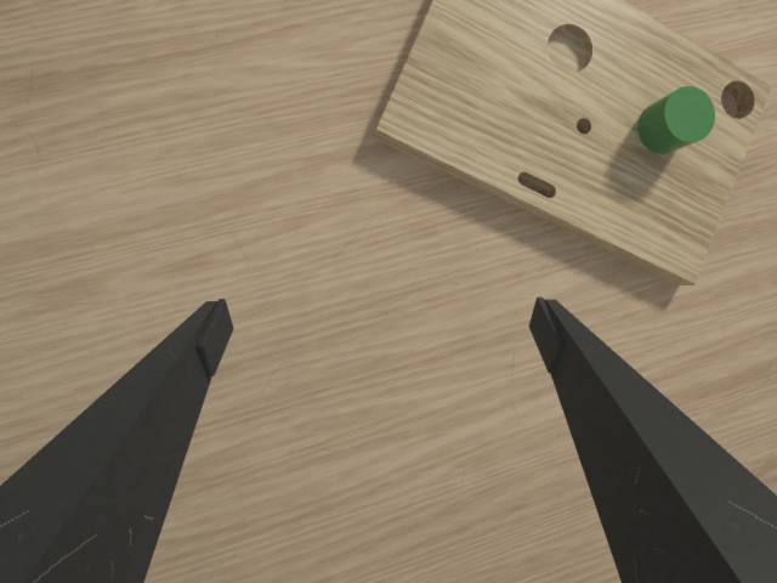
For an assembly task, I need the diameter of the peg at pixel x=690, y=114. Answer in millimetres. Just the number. 24
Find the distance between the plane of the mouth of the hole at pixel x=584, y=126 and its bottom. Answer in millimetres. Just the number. 7
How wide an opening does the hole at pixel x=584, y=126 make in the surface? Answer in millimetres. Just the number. 7
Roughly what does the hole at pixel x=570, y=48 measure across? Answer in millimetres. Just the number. 22
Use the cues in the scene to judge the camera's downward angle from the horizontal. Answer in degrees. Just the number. 83
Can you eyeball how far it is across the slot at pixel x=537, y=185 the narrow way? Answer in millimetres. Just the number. 6
